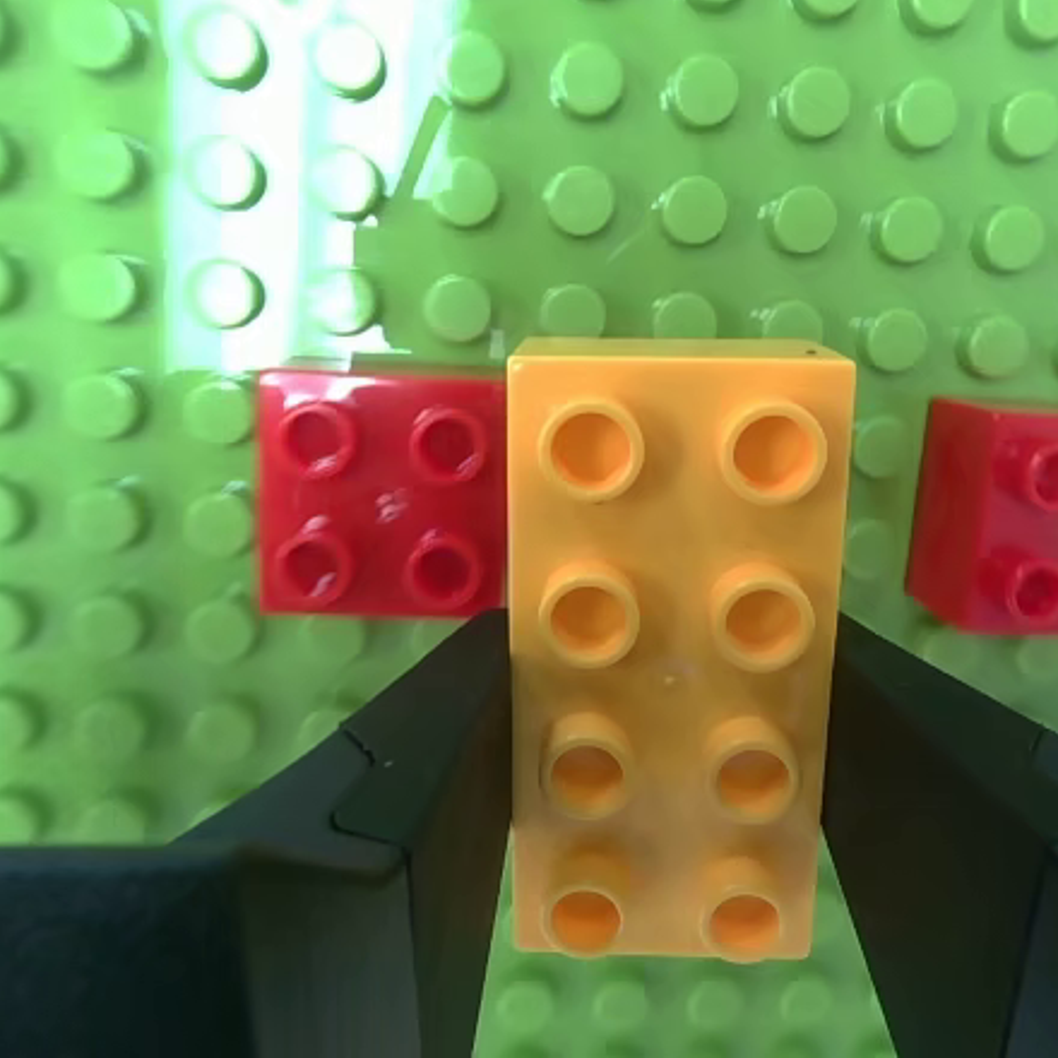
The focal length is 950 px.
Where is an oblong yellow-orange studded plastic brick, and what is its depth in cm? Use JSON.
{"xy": [676, 467], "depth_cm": 9.1}
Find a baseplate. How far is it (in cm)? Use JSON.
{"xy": [1008, 155], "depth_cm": 13.9}
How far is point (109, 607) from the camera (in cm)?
13.9
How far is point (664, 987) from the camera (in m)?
0.167
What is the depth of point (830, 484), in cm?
9.1
